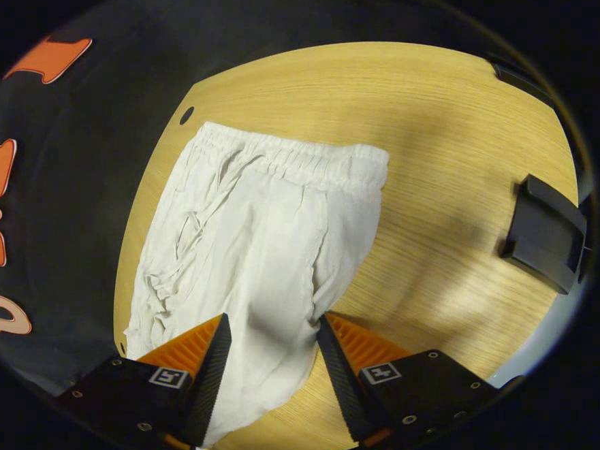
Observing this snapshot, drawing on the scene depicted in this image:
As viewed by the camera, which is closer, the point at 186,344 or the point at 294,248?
the point at 186,344

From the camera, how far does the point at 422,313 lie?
0.361 feet

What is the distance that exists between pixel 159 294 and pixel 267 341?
203 mm

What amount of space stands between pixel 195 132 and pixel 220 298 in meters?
0.323

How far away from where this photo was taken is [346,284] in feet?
0.463

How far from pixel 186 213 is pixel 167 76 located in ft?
1.691

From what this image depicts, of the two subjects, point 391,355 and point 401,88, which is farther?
point 401,88

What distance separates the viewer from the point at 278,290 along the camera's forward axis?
0.153 meters

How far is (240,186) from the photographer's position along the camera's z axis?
0.661 ft

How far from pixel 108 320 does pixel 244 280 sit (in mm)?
762

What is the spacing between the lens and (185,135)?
1.137ft

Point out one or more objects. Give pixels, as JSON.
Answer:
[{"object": "wooden table", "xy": [443, 110]}]

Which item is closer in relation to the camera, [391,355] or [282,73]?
[391,355]

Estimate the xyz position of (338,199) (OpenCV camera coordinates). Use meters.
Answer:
(0.027, -0.020, 0.149)

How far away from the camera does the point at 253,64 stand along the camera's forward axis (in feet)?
0.943

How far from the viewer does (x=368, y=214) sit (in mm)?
141

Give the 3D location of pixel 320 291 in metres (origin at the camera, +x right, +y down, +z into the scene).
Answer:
(0.015, 0.051, 0.142)

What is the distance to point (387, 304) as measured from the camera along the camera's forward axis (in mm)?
123
